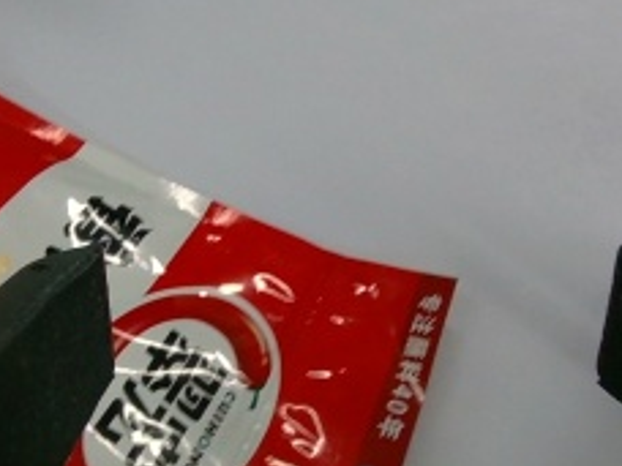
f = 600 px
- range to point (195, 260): 222 mm
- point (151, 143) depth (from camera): 253 mm
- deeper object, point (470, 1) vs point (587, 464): point (470, 1)
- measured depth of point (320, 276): 223 mm
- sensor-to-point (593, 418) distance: 216 mm
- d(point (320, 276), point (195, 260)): 47 mm
